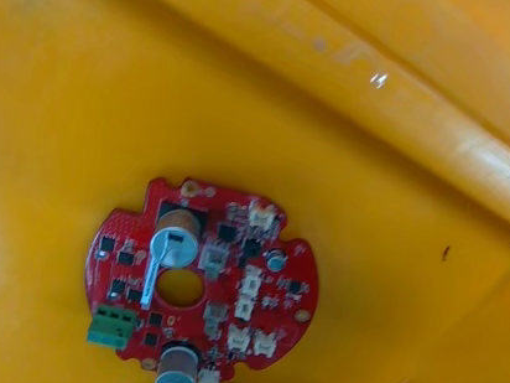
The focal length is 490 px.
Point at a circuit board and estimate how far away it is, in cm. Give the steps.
Pixel: (256, 296)
Edge pixels: (93, 242), (310, 321)
Span in the image = √((310 − 93)² + (321 − 242)²) = 231 px
Actual span ≈ 9.1 cm
Depth = focal length × actual span / span in the image = 490 × 9.1 / 231 = 19.3 cm
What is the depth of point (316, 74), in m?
0.10
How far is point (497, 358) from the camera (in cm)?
21.4
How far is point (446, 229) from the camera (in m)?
0.21
